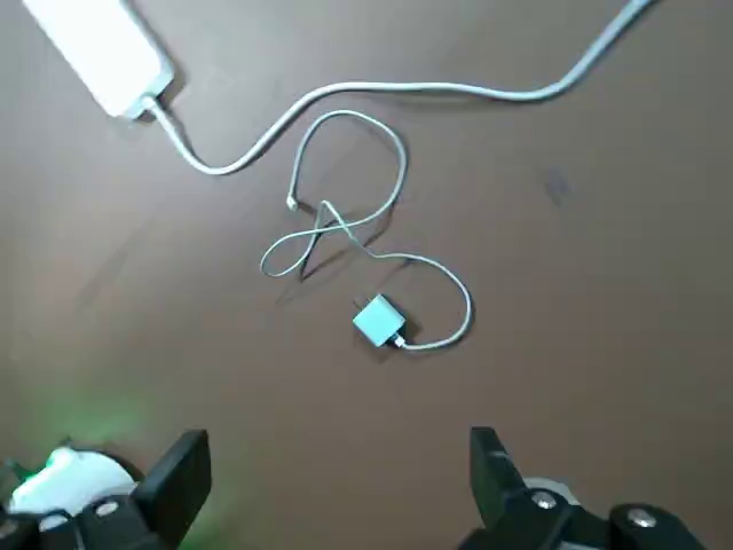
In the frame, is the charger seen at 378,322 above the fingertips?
Yes.

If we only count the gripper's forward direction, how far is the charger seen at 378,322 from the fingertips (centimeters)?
Looks like 33 centimeters.

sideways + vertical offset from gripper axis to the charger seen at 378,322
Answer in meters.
The gripper should go 0.02 meters right and 0.03 meters down.

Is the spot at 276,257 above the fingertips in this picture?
Yes.

